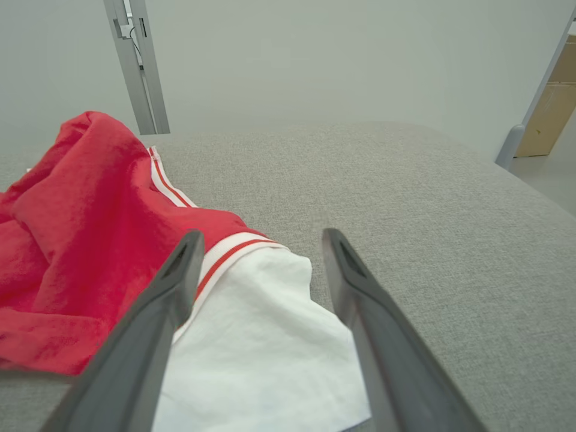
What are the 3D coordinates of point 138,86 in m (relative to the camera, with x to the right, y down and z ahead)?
(-0.345, -0.300, 0.642)

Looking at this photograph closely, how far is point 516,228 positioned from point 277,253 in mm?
234

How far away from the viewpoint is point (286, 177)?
0.320 metres

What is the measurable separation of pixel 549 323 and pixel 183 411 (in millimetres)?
237

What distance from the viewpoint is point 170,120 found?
2.313 ft

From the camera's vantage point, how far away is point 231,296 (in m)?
0.168

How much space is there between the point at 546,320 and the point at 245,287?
204 millimetres

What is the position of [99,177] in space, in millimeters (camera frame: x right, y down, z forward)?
(-125, -25, 182)

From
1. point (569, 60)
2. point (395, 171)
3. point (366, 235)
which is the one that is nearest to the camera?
point (366, 235)

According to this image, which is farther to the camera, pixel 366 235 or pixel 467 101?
pixel 467 101

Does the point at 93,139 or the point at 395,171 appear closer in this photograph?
the point at 93,139

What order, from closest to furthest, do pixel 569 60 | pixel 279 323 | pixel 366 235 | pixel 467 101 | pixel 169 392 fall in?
pixel 169 392 < pixel 279 323 < pixel 366 235 < pixel 467 101 < pixel 569 60

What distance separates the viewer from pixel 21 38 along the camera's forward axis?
0.533m

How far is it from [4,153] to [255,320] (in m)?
0.434

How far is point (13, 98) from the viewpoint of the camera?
0.593 metres

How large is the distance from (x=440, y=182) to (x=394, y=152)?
74mm

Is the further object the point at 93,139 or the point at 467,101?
the point at 467,101

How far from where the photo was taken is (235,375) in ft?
0.511

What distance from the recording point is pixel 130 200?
0.197m

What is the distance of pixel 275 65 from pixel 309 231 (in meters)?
0.554

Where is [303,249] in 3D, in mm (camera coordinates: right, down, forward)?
(12, 27, 237)

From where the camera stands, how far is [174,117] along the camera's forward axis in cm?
70.1

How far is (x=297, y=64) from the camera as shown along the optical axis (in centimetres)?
68.3
